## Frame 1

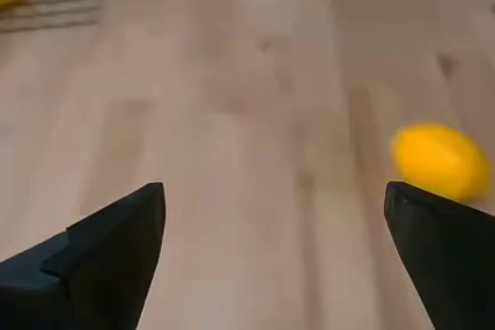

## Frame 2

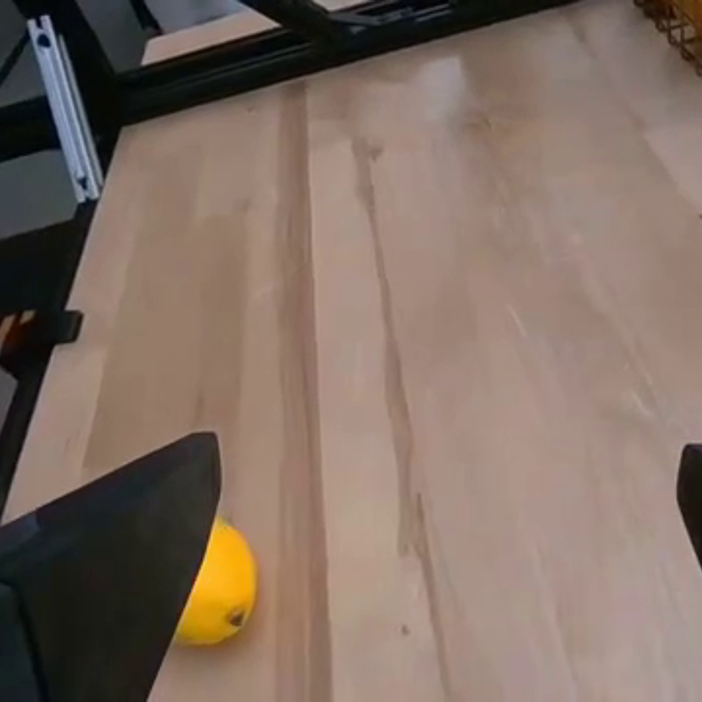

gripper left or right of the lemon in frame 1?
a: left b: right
a
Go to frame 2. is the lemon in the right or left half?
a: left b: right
a
